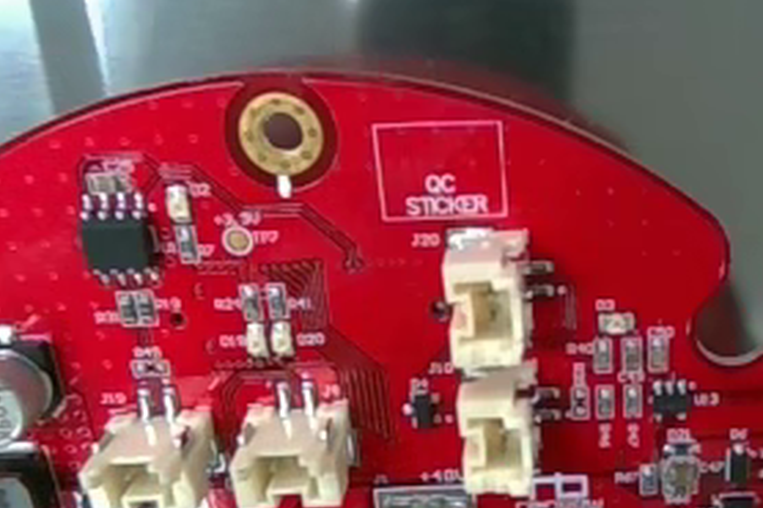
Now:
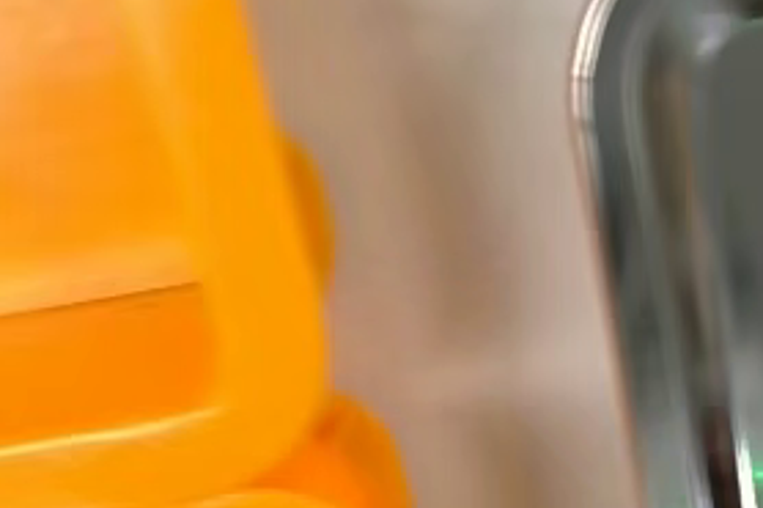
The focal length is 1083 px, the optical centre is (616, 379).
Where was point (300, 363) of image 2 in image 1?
out of view
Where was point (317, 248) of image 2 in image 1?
out of view
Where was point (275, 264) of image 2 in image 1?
out of view
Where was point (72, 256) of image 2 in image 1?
out of view
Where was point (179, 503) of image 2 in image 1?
out of view
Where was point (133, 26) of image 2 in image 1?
out of view
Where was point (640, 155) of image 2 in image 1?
out of view
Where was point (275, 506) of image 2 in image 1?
out of view
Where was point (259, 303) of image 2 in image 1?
out of view
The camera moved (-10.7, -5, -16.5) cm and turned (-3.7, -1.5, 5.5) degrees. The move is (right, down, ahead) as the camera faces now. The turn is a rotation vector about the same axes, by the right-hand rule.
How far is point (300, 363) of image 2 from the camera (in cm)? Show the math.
Match in image 1: out of view, so can't triangulate
Depth by eye ≈ 16.9 cm
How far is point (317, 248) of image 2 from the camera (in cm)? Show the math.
Match in image 1: out of view, so can't triangulate
Depth by eye ≈ 22.5 cm
